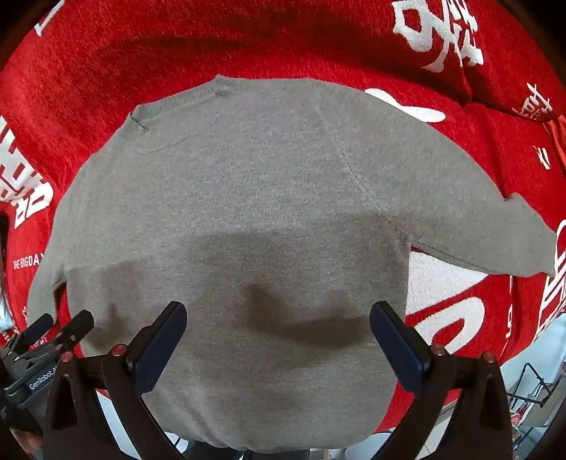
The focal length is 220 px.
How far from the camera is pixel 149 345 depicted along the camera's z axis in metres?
0.069

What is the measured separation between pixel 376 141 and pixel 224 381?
10.37 inches

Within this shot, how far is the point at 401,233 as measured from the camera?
16.3 centimetres

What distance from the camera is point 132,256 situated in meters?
0.190

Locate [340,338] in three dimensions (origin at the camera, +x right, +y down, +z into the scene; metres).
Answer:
(0.050, 0.079, 0.158)

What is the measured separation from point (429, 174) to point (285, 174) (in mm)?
142

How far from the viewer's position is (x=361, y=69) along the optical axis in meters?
0.195

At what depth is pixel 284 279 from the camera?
16.9 cm

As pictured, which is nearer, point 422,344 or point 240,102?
point 422,344

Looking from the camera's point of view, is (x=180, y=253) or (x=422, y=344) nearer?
(x=422, y=344)

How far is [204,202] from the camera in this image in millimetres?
187

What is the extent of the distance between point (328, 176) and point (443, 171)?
12.6 centimetres

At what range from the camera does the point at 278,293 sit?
0.169 metres

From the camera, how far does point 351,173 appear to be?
0.176m

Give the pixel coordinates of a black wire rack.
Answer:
(534, 386)

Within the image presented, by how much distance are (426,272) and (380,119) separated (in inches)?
6.12

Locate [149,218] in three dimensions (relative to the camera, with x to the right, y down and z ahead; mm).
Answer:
(-130, -23, 193)
